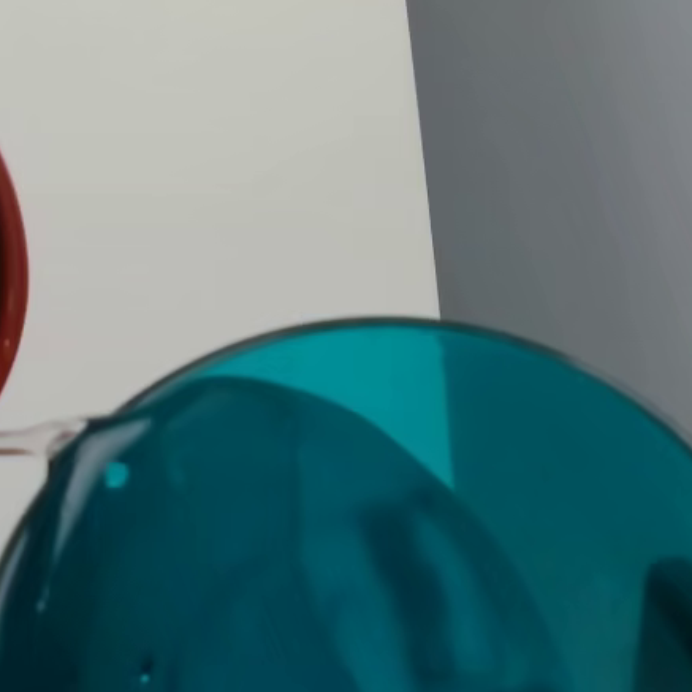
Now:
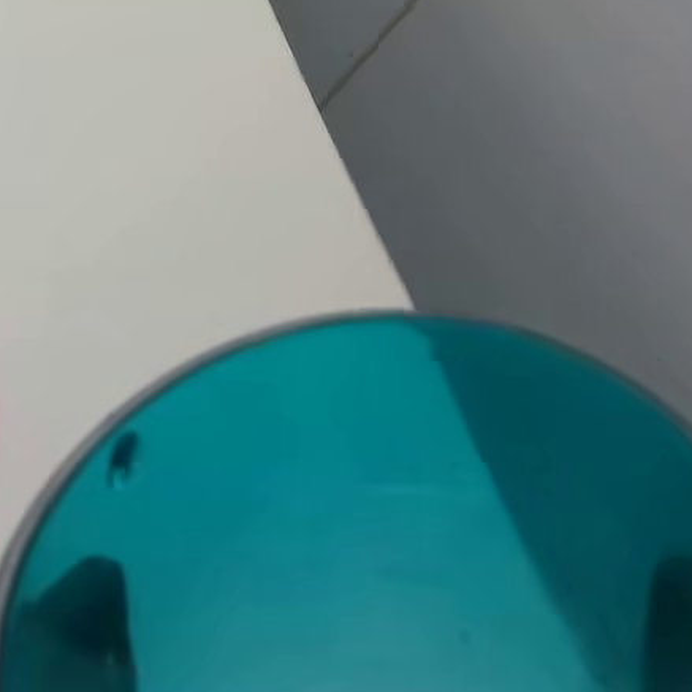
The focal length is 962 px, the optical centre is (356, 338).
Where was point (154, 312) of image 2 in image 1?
[167, 189]
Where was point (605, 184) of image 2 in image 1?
[656, 207]
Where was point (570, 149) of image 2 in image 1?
[634, 156]
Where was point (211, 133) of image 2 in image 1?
out of view
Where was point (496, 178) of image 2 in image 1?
[537, 152]
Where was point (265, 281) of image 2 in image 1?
[295, 192]
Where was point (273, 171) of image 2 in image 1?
[338, 64]
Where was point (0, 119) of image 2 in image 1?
out of view
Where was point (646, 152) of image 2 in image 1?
out of view
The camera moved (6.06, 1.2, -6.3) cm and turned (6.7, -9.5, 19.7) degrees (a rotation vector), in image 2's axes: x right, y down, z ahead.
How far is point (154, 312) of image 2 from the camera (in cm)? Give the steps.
Match in image 1: (167, 189)
Lens distortion: small
Corrected for the turn = (167, 189) rotated by (-6.7, 9.5, -19.7) degrees = (308, 346)
Disparity in x = 308 − 154 = 154 px
Pixels from centre = 308 − 356 = -48 px
Depth = (focal length × move right − pixels from centre × move ahead) ÷ disparity = (962 × 6.06 − (-48) × (-6.3)) ÷ 154 = (5829.72 − 302.4) ÷ 154 = 5527.32 ÷ 154 = 35.9 cm
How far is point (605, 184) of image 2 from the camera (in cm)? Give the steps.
Match in image 1: (656, 207)
Lens distortion: small
Corrected for the turn = (656, 207) rotated by (-6.7, 9.5, -19.7) degrees = (786, 188)
Disparity in x = 786 − 605 = 181 px
Pixels from centre = 786 − 356 = 430 px
Depth = (focal length × move right − pixels from centre × move ahead) ÷ disparity = (962 × 6.06 − 430 × (-6.3)) ÷ 181 = (5829.72 − (-2709)) ÷ 181 = 8538.72 ÷ 181 = 47.2 cm
